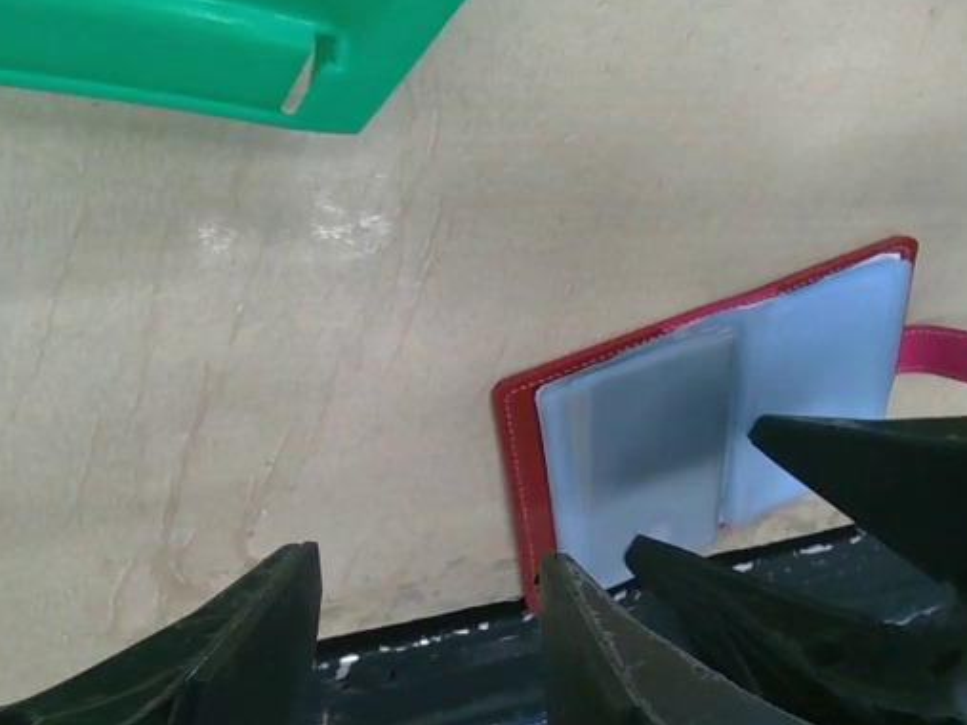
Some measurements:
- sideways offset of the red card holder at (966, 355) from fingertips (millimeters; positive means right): +191
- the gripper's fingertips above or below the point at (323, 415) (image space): below
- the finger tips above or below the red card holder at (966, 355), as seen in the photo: below
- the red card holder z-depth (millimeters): 300
